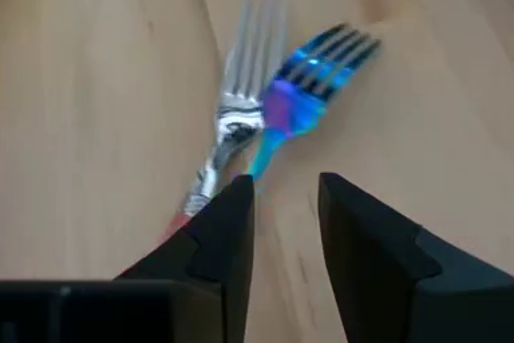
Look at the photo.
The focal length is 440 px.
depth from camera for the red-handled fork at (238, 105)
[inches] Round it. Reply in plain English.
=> The red-handled fork at (238, 105) is at a depth of 7 inches.
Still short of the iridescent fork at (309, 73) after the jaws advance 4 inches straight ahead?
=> No
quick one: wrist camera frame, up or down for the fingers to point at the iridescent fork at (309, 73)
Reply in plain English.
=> In the gripper's camera frame, the direction toward the iridescent fork at (309, 73) is up.
